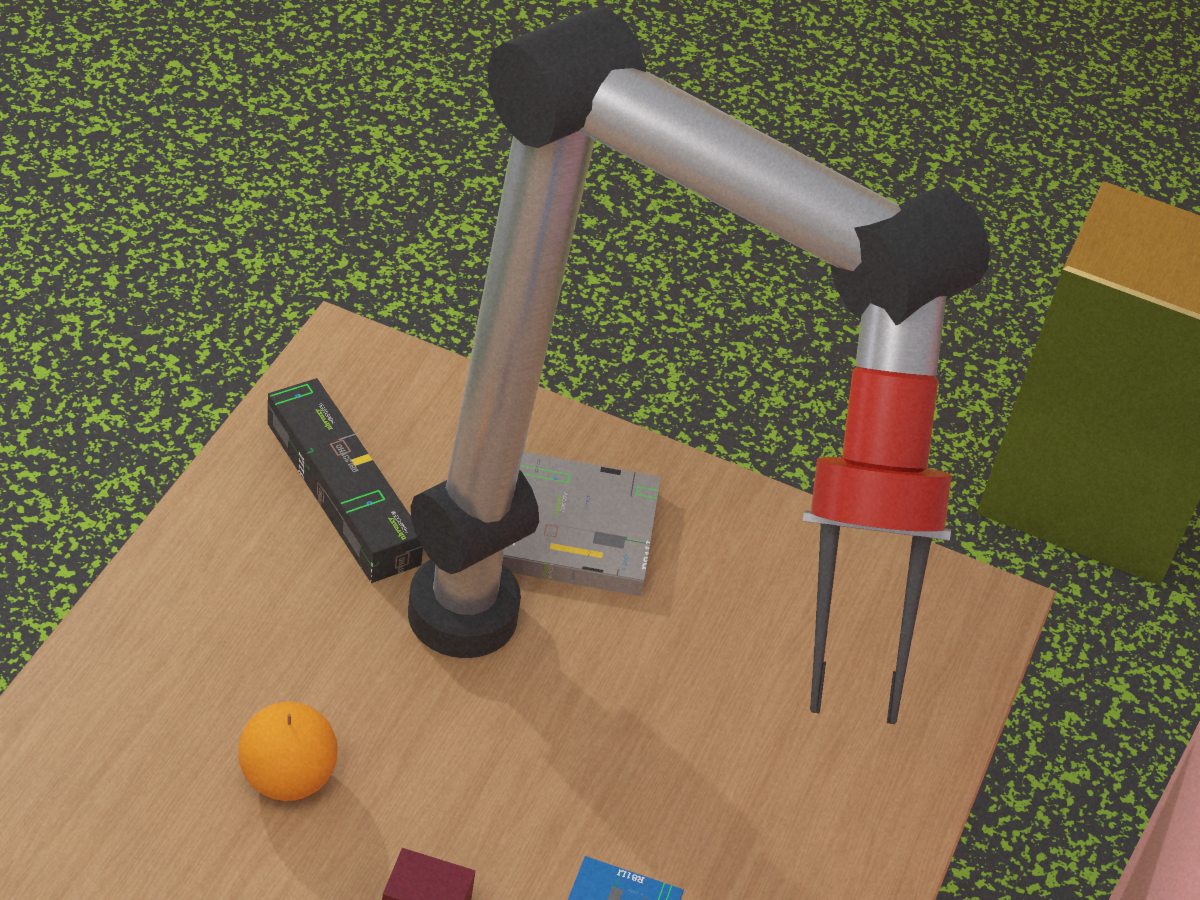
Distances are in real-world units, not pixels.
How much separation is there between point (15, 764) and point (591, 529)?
1.629ft

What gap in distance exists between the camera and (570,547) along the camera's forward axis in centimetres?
186.4

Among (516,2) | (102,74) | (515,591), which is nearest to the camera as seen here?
(515,591)

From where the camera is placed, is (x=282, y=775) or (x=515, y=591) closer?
(x=282, y=775)

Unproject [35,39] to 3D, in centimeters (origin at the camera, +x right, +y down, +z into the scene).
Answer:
(-83.4, -60.6, 337.7)

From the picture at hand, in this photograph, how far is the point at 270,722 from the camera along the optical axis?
165.2 centimetres

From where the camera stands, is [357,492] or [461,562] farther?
[357,492]

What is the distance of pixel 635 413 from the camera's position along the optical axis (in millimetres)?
2986

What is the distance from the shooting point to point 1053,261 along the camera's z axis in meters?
3.303

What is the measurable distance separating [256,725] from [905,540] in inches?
23.45

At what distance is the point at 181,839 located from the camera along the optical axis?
1651mm

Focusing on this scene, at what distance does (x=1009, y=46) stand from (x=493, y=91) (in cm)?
240.4

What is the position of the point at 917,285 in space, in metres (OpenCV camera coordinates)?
(0.191, -0.099, 1.378)

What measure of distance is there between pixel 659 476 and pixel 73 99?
1.668 meters

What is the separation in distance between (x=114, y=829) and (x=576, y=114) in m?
0.643

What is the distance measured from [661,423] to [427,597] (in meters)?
1.218

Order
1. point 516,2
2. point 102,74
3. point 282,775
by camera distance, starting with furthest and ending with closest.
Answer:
point 516,2 > point 102,74 > point 282,775

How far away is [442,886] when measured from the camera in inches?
63.25

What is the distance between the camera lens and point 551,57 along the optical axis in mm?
1366

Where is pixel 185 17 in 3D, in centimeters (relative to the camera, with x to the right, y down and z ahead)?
(-62.7, -65.4, 345.7)

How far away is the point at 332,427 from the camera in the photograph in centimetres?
189.9

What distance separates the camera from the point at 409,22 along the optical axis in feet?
11.534
